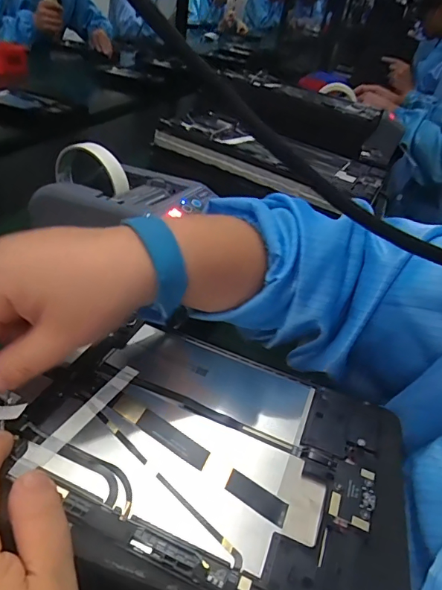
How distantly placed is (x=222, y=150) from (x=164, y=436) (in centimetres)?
32.1

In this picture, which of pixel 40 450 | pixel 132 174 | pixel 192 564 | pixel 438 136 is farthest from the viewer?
pixel 438 136

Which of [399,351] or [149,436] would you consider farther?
[399,351]

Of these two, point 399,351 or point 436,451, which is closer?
point 436,451

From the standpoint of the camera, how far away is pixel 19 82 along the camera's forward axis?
4.300 ft

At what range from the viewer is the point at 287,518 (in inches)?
7.97

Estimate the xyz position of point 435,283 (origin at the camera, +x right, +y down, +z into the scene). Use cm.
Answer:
(12.7, -0.6, 25.8)

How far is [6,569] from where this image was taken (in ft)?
0.497

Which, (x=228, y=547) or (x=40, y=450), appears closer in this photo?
(x=228, y=547)

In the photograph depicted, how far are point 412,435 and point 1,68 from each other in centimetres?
147.7

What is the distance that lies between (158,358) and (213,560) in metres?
0.129

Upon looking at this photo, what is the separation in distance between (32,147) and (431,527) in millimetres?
1048

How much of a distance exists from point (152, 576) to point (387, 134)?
96.6cm

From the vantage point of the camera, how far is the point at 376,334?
29.1 centimetres

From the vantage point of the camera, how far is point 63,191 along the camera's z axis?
39.7 centimetres

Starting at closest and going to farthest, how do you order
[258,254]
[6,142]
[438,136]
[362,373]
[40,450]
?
[40,450]
[258,254]
[362,373]
[6,142]
[438,136]

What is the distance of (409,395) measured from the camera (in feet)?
0.878

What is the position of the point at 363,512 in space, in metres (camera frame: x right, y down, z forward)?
(0.072, 0.110, 0.210)

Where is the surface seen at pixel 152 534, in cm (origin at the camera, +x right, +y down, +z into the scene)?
(-3.1, 10.9, 18.4)

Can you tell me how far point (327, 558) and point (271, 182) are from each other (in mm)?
348

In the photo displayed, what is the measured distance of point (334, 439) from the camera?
9.67 inches

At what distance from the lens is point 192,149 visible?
18.20 inches

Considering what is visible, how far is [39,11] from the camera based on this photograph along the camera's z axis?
150.2 cm
